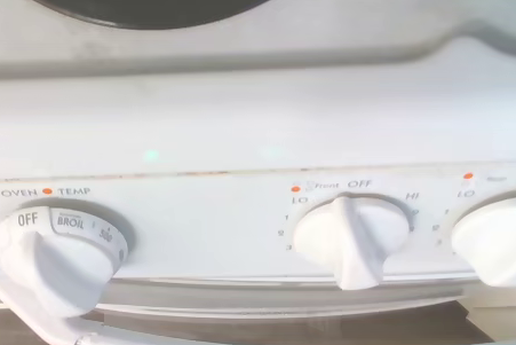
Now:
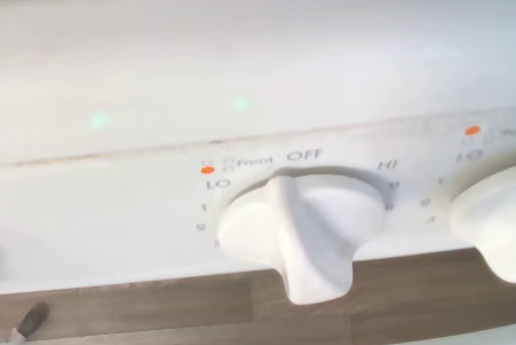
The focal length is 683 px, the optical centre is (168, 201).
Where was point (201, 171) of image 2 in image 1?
[291, 189]
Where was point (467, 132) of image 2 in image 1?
[465, 176]
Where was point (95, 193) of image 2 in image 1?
[220, 199]
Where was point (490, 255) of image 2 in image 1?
[479, 267]
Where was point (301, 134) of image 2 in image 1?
[359, 169]
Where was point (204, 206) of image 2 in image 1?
[287, 216]
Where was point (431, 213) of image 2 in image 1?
[439, 237]
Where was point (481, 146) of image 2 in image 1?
[473, 187]
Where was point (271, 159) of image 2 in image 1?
[337, 185]
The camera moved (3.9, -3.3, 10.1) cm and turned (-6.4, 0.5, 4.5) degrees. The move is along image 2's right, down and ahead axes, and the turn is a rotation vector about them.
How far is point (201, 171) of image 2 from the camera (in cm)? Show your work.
Match in image 1: (291, 189)
Lens distortion: small
Without the rotation = (291, 189) rotated by (6.4, -0.5, -4.5) degrees = (282, 103)
Disparity in x = 282 − 201 = 81 px
Pixels from centre = 282 − 168 = 114 px
Depth = (focal length × move right − pixels from centre × move ahead) ÷ disparity = (683 × 3.9 − 114 × 10.1) ÷ 81 = (2663.7 − 1151.4) ÷ 81 = 1512.3 ÷ 81 = 18.7 cm
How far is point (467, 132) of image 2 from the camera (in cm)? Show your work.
Match in image 1: (465, 176)
Lens distortion: small
Without the rotation = (465, 176) rotated by (6.4, -0.5, -4.5) degrees = (456, 76)
Disparity in y = 76 − 132 = -56 px
Pixels from centre = 76 − 201 = -125 px
Depth = (focal length × move down − pixels from centre × move ahead) ÷ disparity = (683 × (-3.3) − (-125) × 10.1) ÷ (-56) = (-2253.9 − (-1262.5)) ÷ (-56) = -991.4 ÷ (-56) = 17.7 cm
